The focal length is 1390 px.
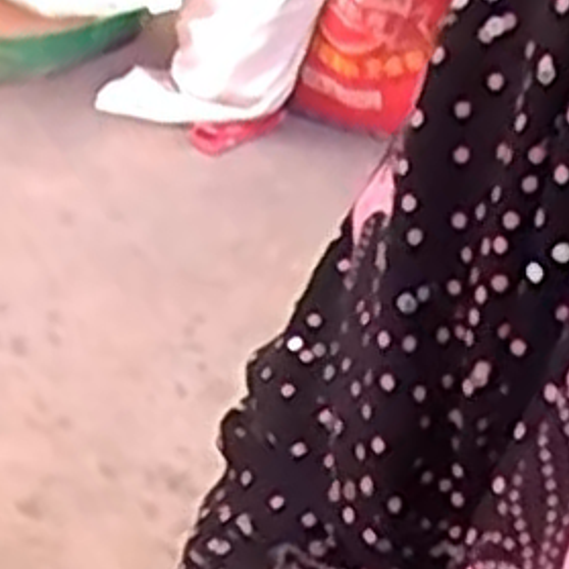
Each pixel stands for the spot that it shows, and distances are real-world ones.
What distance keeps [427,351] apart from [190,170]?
4.054ft

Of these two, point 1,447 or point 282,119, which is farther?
point 282,119

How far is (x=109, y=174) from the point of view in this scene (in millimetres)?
1477

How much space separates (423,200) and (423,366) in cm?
3.4

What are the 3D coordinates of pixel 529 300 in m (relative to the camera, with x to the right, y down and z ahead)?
(0.046, 0.003, 0.262)

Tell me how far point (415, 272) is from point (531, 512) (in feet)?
0.203

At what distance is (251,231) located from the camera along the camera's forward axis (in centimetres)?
143.0

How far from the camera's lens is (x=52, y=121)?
1603mm

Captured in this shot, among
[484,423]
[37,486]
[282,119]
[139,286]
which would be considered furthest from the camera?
[282,119]

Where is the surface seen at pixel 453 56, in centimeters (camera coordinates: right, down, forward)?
(3.3, -4.4, 27.1)

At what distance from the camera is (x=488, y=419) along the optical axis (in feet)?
0.907

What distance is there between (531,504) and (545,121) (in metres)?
0.069

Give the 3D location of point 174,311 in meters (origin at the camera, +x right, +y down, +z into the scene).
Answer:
(-0.106, 0.025, 1.333)

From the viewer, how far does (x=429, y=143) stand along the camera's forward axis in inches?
10.83

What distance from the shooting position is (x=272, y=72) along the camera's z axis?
61.40 inches

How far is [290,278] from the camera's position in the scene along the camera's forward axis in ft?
4.614

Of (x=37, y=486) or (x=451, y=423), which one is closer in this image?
(x=451, y=423)

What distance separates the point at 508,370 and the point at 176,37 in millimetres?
1456

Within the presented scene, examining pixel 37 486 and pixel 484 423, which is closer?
pixel 484 423

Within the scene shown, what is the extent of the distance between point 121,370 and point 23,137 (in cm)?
41.8

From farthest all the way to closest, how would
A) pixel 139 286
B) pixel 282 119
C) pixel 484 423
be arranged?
pixel 282 119 > pixel 139 286 > pixel 484 423

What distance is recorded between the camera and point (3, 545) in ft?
3.377

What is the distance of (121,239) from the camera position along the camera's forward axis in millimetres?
1386
